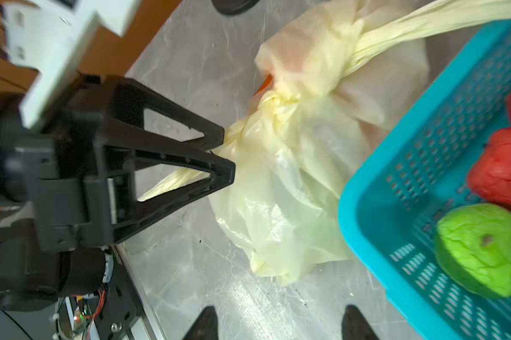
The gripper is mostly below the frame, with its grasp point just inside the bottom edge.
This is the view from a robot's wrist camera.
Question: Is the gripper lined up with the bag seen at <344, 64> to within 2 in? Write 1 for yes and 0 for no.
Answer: 0

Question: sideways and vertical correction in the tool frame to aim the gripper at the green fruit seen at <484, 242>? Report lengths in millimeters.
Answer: right: 145 mm, down: 55 mm

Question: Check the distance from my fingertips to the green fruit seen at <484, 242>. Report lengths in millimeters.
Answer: 184 mm

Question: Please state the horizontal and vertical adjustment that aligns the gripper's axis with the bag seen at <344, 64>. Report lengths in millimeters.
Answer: right: 48 mm, up: 48 mm

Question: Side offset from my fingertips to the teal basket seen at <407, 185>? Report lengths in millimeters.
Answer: right: 105 mm

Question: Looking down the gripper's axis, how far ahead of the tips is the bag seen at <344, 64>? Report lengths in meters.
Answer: 0.170 m

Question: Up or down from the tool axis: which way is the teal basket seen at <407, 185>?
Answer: down

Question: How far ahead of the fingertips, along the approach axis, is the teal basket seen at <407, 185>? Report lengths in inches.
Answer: 5.8 in

